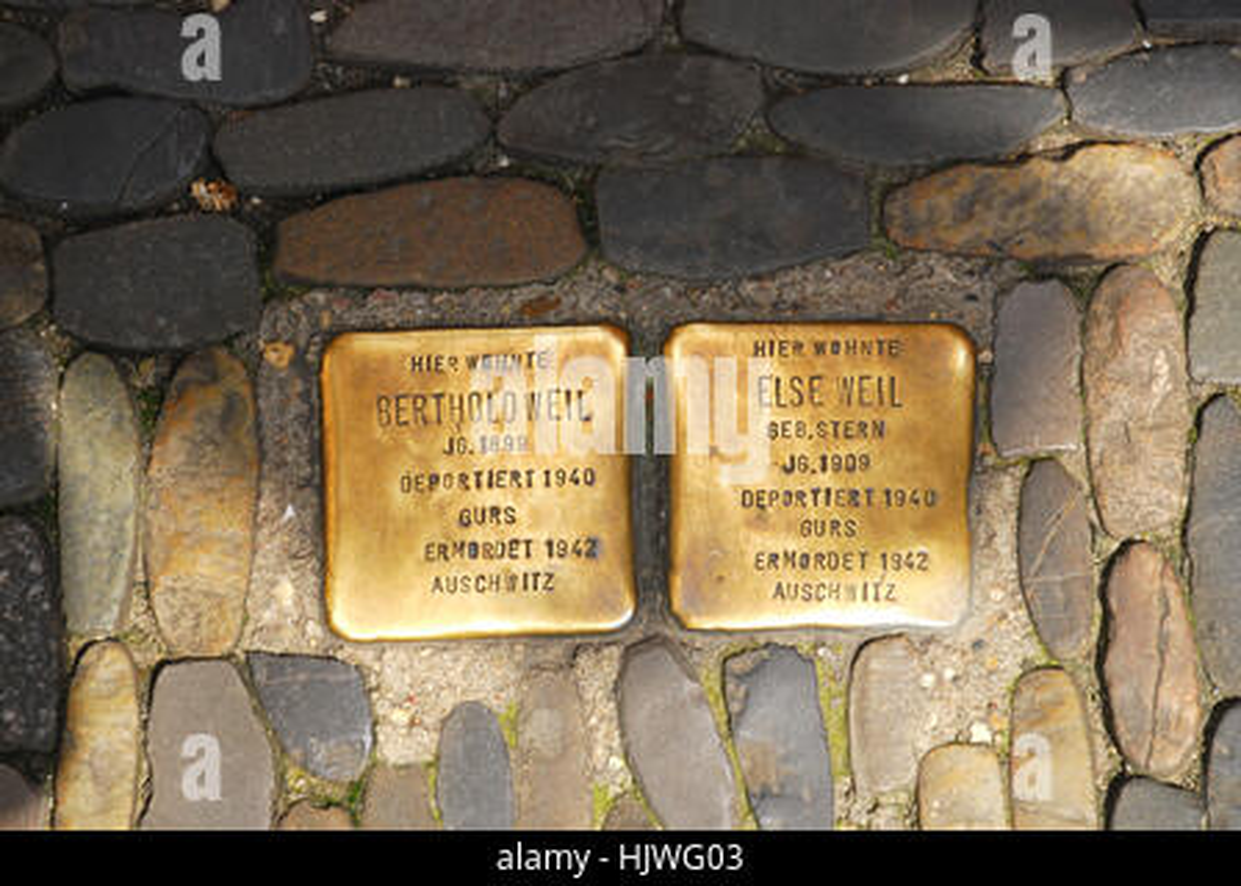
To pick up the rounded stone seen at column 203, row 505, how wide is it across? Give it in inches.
Maybe 1.3 in.
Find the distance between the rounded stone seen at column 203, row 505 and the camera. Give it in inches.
The rounded stone seen at column 203, row 505 sits about 17.9 in away.
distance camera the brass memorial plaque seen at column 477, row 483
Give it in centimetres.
Looks like 45.3 cm.
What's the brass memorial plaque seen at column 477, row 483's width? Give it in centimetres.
It's about 9.6 cm across.
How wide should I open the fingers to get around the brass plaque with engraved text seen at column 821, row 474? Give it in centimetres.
10.1 cm or so.
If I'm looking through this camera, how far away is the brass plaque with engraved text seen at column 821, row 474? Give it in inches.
The camera is 17.9 in from the brass plaque with engraved text seen at column 821, row 474.
